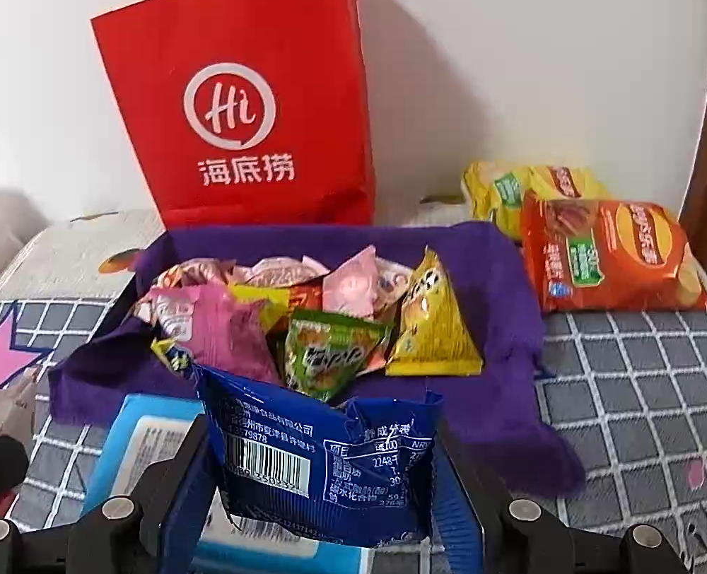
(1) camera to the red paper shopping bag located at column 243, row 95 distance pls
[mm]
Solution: Maybe 331 mm.
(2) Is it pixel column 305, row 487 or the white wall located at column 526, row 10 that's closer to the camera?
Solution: Going with pixel column 305, row 487.
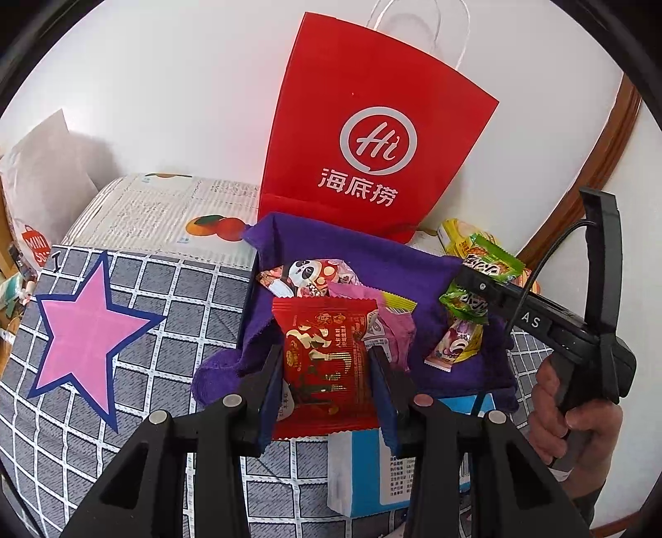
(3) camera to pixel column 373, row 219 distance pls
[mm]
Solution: Maybe 320 mm.
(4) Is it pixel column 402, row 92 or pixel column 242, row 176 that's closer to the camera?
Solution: Going with pixel column 402, row 92.
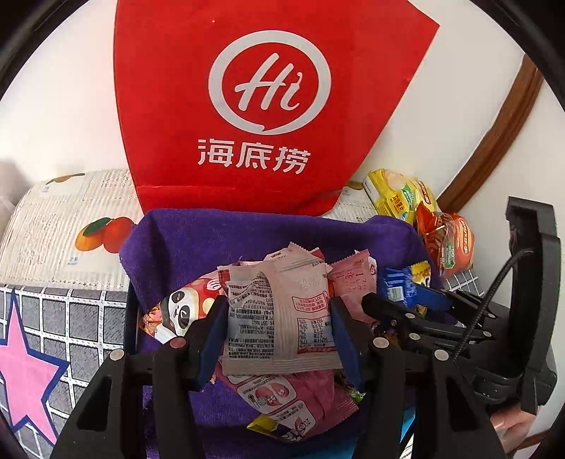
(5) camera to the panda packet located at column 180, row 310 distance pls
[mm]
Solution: Maybe 124 mm.
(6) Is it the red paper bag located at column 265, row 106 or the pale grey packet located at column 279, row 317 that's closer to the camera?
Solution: Going with the pale grey packet.
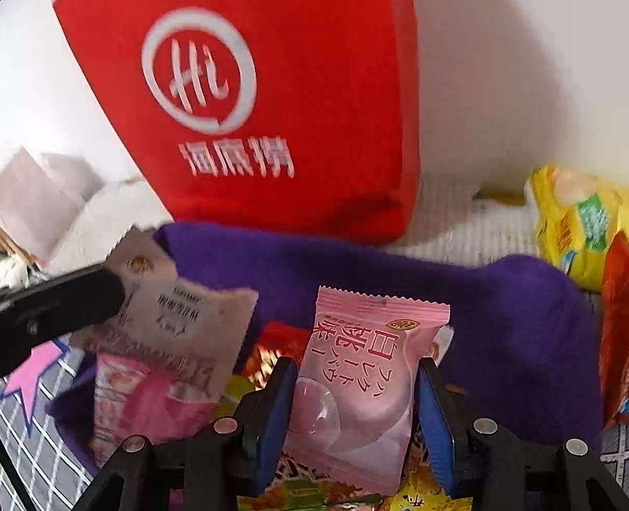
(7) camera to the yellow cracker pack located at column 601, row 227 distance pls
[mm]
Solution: Maybe 148 mm.
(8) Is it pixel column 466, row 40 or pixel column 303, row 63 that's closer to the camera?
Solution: Going with pixel column 303, row 63.
